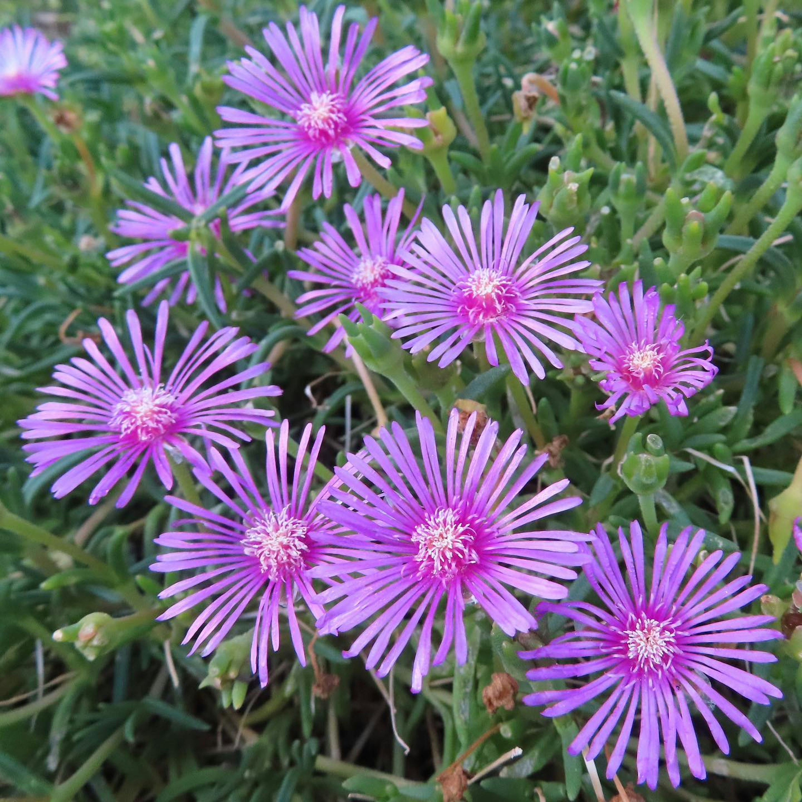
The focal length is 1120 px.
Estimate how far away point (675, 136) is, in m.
0.226
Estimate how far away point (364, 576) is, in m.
0.175
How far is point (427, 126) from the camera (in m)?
0.214
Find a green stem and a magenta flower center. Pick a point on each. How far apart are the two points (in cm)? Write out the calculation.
Green stem: pixel (355, 771), depth: about 21.9 cm
Magenta flower center: pixel (277, 543), depth: about 19.1 cm
Difference across the image: about 5.0 cm
Depth difference = 21.9 - 19.1 = 2.8 cm
Total distance = sqrt(difference across the image^2 + depth difference^2) = sqrt(5.0^2 + 2.8^2) = 5.7 cm
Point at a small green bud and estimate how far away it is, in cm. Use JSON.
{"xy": [645, 465], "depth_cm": 17.4}
